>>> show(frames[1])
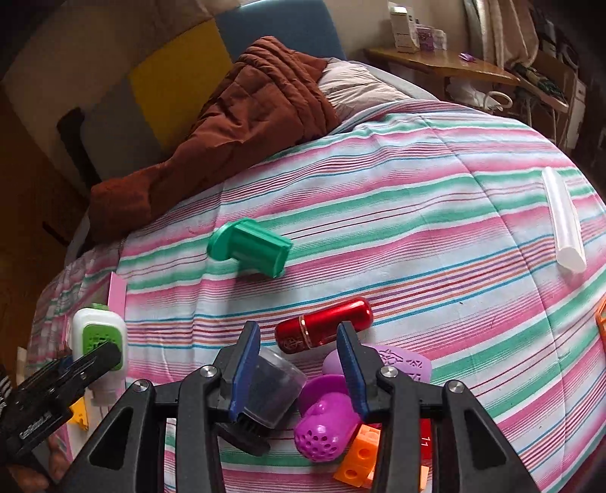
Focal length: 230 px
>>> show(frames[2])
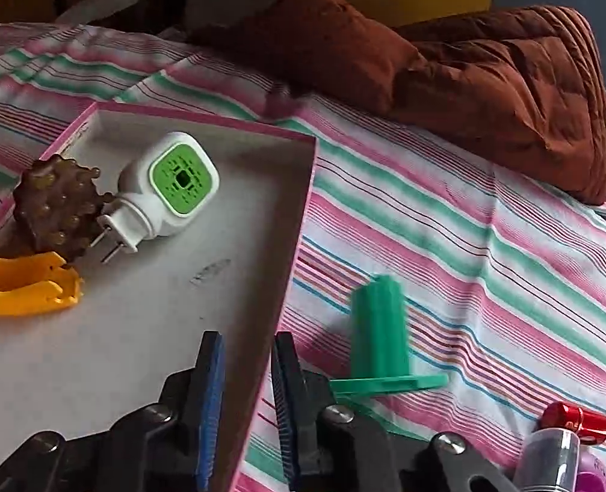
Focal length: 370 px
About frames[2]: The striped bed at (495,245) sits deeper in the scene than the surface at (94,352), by 108 millimetres.
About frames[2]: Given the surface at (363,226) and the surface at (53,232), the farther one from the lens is the surface at (363,226).
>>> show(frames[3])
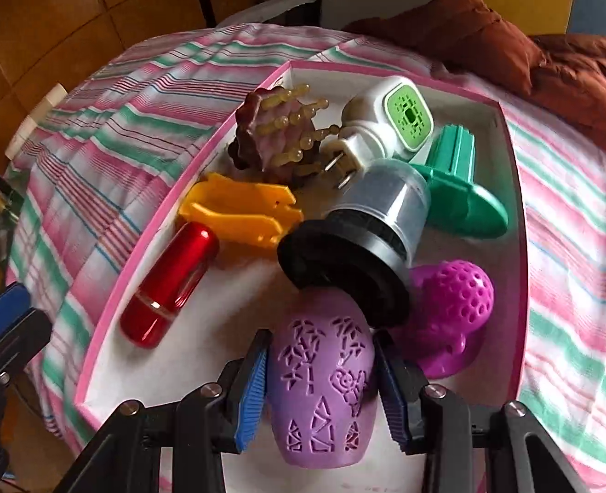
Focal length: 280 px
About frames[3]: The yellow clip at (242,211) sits 143 millimetres from the camera.
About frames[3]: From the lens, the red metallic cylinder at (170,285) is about 128 millimetres away.
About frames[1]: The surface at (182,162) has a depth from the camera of 284 millimetres.
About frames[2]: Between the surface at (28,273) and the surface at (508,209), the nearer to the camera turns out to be the surface at (28,273).
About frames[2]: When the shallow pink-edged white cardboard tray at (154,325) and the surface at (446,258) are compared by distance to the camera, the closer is the shallow pink-edged white cardboard tray at (154,325).
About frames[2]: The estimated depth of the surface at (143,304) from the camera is 191 millimetres.
